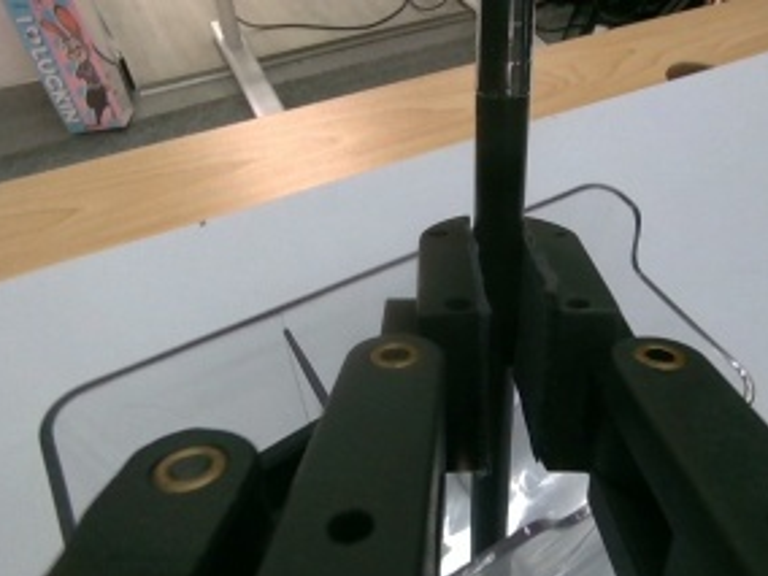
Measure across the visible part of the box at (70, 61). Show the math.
Physical size ≈ 16.2 cm
Edges: (41, 75), (112, 41)
Size in pixels = √((112 - 41)² + (75 - 41)²) = 79 px
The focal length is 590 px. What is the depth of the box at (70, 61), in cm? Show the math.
Depth = focal length × physical size / size in pixels = 590 × 16.2 / 79 = 121.0 cm
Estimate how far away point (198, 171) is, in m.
0.32
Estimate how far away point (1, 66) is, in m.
1.28
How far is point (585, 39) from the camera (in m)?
0.44
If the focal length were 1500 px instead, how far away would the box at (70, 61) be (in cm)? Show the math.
Depth = focal length × physical size / size in pixels = 1500 × 16.2 / 79 = 307.6 cm
